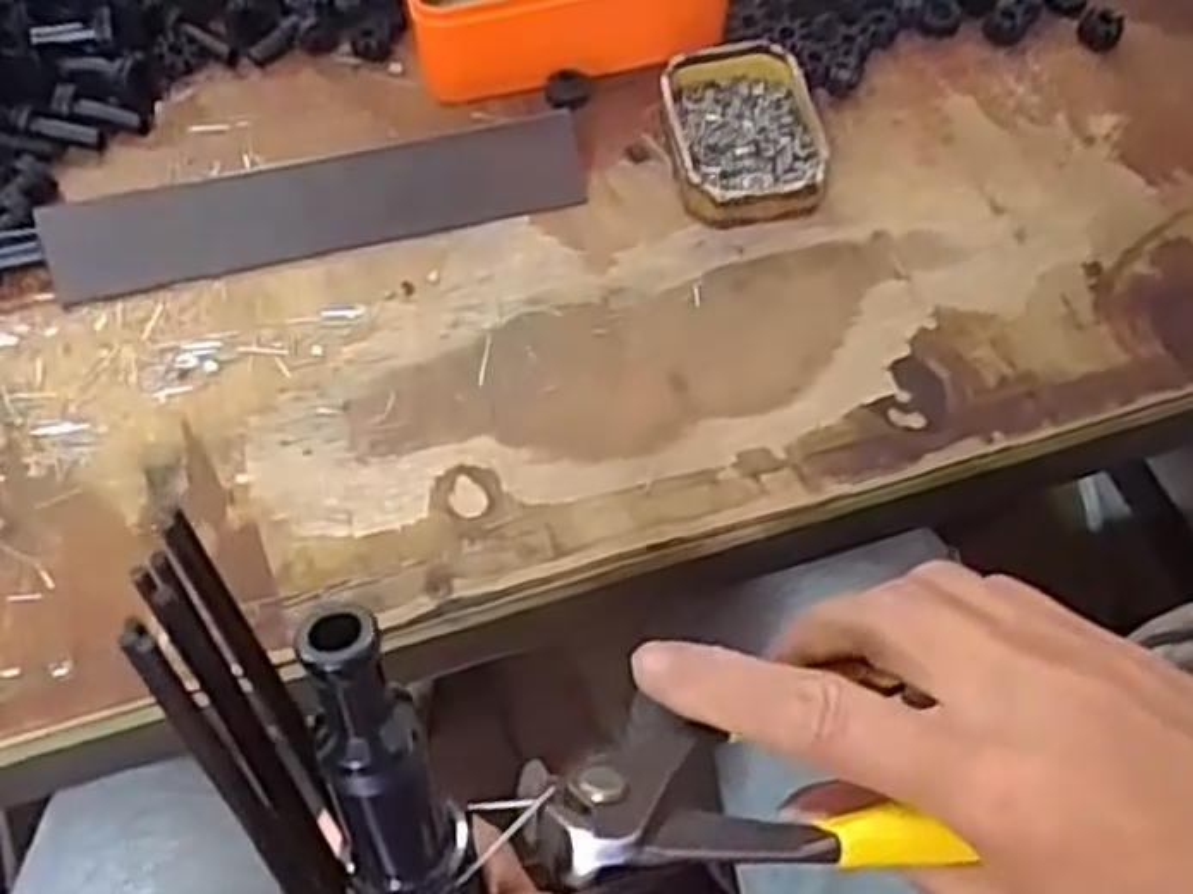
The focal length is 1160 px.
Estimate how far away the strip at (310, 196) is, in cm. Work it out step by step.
Endpoints: (45, 259), (580, 158)
True size ≈ 22.5 cm
Size in pixels = sqrt((580 - 45)^2 + (259 - 158)^2) = 544 px
Depth = focal length * true size / size in pixels = 1160 * 22.5 / 544 = 48.0 cm
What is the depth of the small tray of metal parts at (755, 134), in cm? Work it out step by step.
Endpoints: (744, 41), (744, 224)
True size ≈ 7.8 cm
Size in pixels = 224 - 41 = 183 px
Depth = focal length * true size / size in pixels = 1160 * 7.8 / 183 = 49.4 cm
